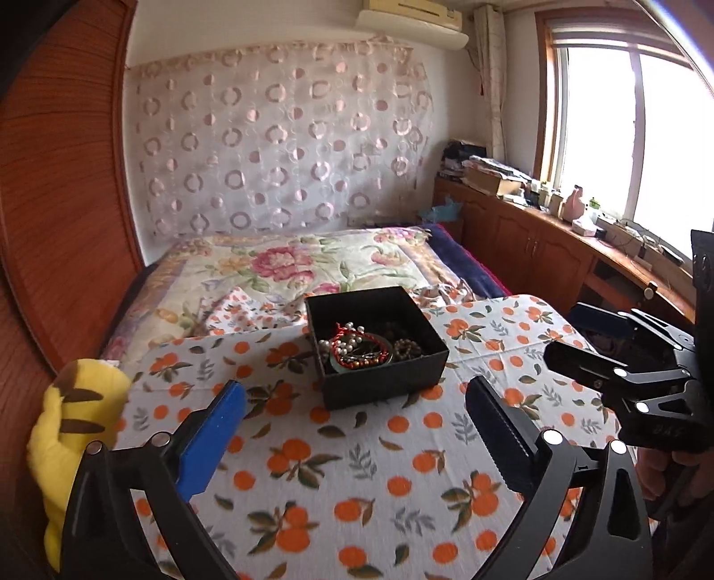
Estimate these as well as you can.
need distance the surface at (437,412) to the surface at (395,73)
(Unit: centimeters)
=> Approximately 224 cm.
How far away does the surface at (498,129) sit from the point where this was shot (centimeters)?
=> About 160 cm.
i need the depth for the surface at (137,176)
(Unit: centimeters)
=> Depth: 140 cm.
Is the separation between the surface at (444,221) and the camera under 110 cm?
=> No.
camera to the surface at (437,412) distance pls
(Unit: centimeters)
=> Depth: 26 cm.
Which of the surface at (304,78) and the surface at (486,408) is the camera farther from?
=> The surface at (304,78) is farther.
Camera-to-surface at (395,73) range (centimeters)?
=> About 152 cm.
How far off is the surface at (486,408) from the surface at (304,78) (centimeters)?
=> Around 214 cm, point to point.
